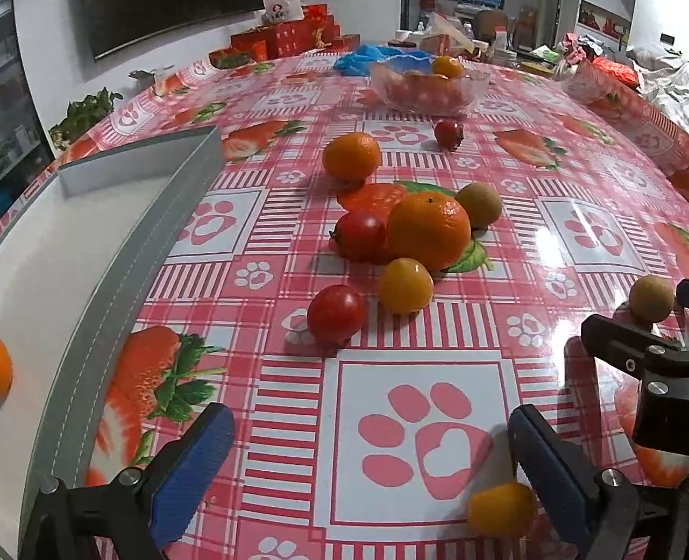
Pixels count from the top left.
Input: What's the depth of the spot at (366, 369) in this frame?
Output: Approximately 12.5 cm
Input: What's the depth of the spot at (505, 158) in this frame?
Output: Approximately 24.0 cm
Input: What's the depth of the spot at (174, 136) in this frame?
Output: Approximately 23.1 cm
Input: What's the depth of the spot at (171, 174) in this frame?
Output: Approximately 24.7 cm
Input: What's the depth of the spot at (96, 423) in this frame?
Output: Approximately 10.7 cm
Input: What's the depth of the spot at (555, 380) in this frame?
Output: Approximately 11.3 cm
